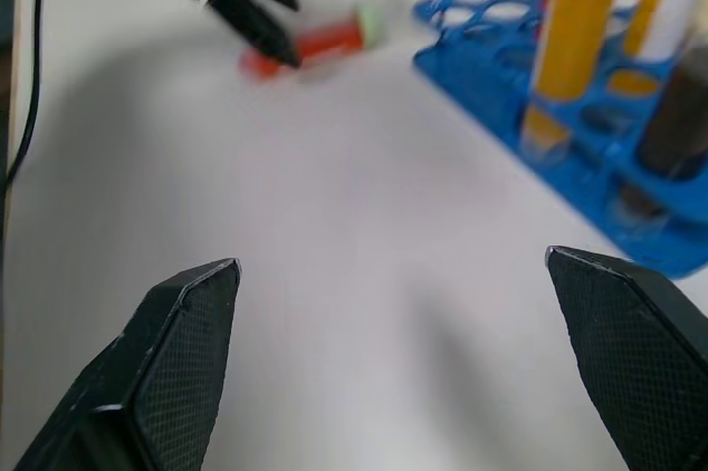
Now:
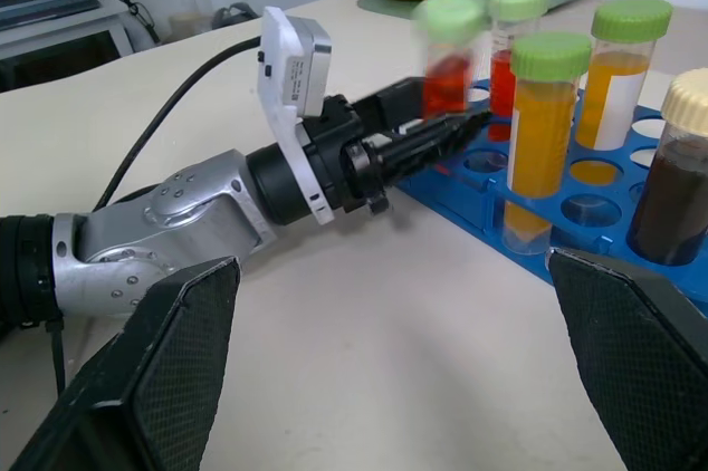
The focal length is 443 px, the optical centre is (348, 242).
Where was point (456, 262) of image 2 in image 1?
[467, 159]
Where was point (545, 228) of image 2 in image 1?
[565, 134]
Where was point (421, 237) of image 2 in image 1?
[439, 130]
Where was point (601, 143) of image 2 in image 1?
[643, 49]
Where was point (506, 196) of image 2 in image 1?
[529, 96]
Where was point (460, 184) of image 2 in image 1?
[485, 79]
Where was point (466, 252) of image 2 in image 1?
[479, 151]
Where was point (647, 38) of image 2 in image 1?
out of view
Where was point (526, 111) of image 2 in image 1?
out of view
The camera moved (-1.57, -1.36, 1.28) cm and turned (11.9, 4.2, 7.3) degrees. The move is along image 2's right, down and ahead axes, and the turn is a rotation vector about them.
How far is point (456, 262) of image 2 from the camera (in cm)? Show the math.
Same point in image 1: (467, 159)
Lens distortion: small
Corrected for the turn = (467, 159) rotated by (-11.9, -4.2, -7.3) degrees = (426, 240)
Parallax in x = 426 - 456 = -30 px
Pixels from centre = 426 - 348 = 78 px
Depth = (focal length × move right - pixels from centre × move ahead) / parallax = (443 × (-1.57) - 78 × 1.28) / (-30) = (-695.51 - 99.84) / (-30) = -795.35 / (-30) = 26.5 cm
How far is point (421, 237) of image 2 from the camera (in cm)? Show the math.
Same point in image 1: (439, 130)
Lens distortion: small
Corrected for the turn = (439, 130) rotated by (-11.9, -4.2, -7.3) degrees = (395, 217)
Parallax in x = 395 - 421 = -26 px
Pixels from centre = 395 - 348 = 47 px
Depth = (focal length × move right - pixels from centre × move ahead) / parallax = (443 × (-1.57) - 47 × 1.28) / (-26) = (-695.51 - 60.16) / (-26) = -755.67 / (-26) = 29.1 cm
